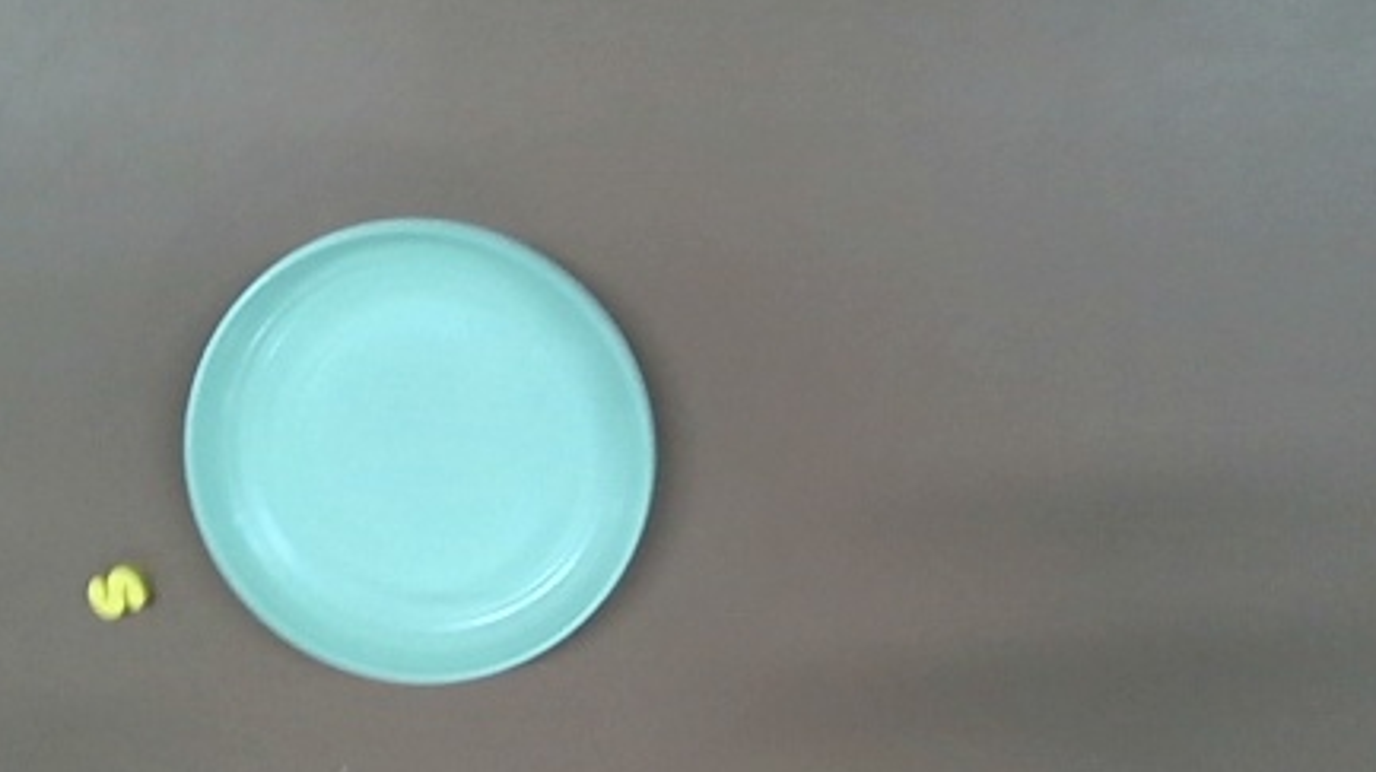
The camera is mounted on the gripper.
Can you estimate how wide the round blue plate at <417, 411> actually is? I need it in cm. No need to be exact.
About 20cm across.
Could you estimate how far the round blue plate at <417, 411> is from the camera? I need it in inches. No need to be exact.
About 21in from the camera.
